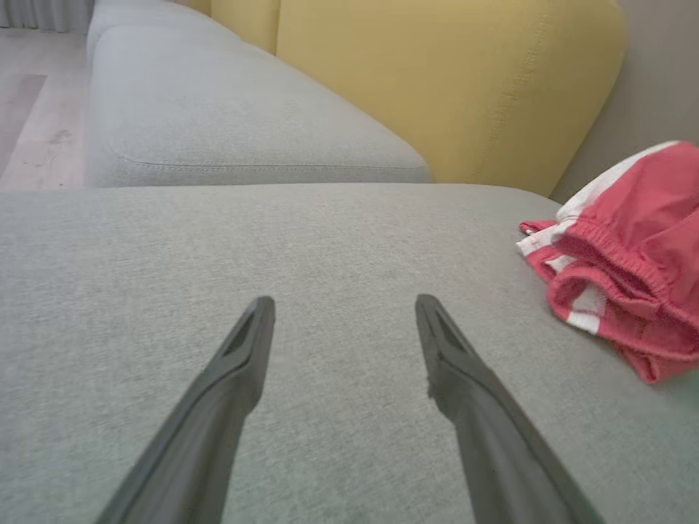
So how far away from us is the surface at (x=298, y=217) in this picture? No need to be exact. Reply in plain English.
Its depth is about 30 cm.
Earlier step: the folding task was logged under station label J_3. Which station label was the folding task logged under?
J_3
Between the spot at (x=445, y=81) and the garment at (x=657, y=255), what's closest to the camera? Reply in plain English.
The nearer one is the garment.
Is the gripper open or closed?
The gripper is open.
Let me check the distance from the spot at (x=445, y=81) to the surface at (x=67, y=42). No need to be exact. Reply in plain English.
That's roughly 288 cm.
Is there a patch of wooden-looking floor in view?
Yes, at the top left.
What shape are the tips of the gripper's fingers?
Narrow with rounded ends.
